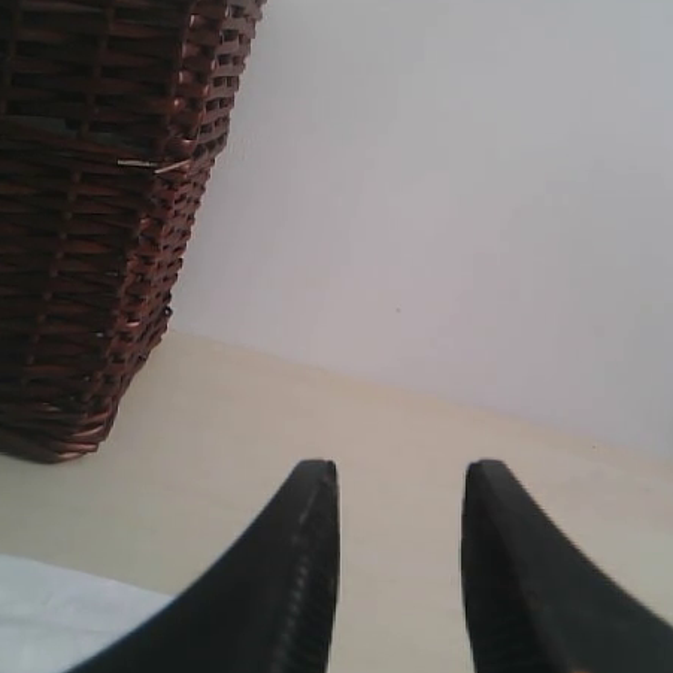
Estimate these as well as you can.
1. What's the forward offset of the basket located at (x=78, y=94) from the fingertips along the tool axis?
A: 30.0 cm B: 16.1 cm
A: 30.0 cm
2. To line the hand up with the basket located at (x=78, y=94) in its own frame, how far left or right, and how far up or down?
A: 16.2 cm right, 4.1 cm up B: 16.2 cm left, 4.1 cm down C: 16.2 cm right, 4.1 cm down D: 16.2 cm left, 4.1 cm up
D: 16.2 cm left, 4.1 cm up
